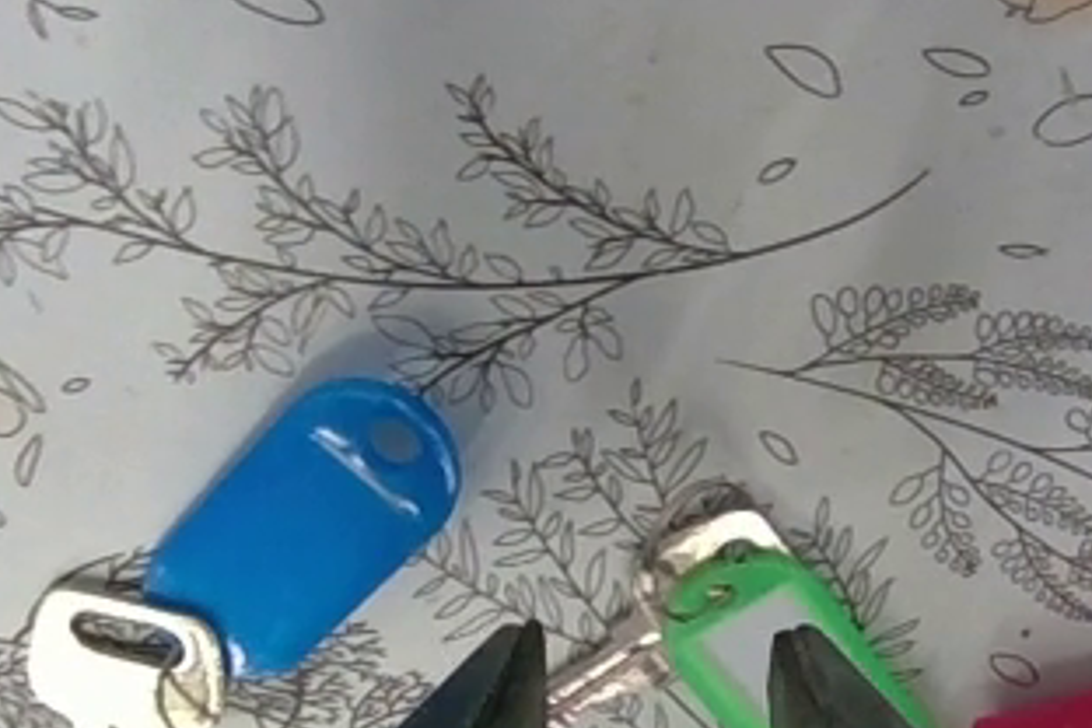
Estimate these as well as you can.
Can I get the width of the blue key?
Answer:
21mm.
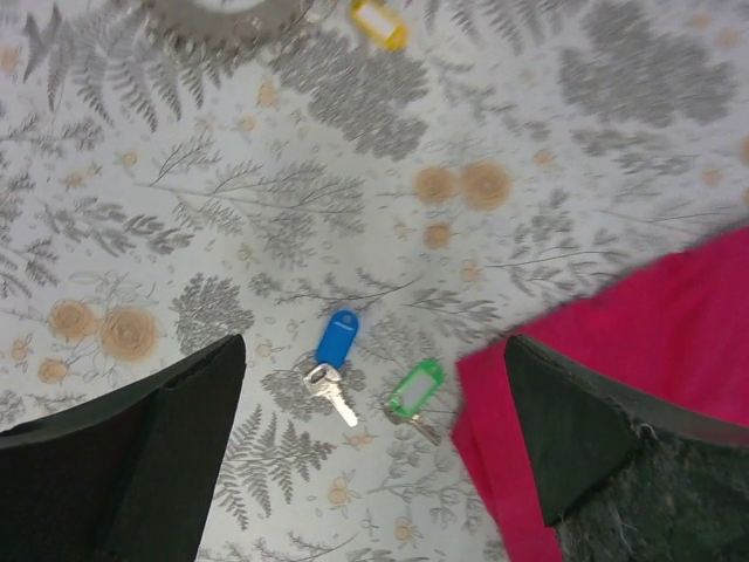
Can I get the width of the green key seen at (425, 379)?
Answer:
24mm.
